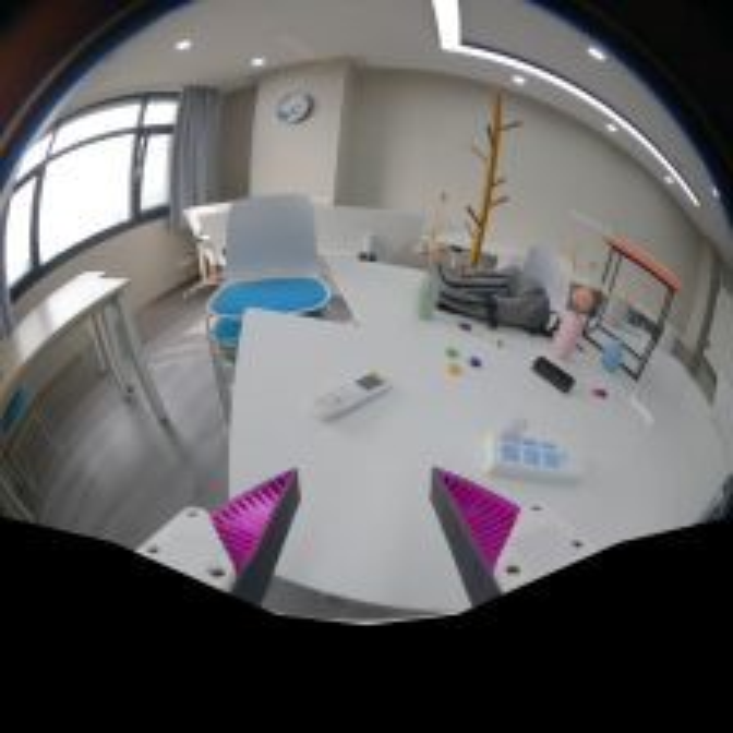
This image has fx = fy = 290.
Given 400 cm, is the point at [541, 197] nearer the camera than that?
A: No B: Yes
B

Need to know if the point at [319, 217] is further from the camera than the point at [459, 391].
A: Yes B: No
A

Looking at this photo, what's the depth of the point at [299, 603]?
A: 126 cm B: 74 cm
B

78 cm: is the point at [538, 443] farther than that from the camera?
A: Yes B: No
B

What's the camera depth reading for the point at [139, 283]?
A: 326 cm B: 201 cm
B

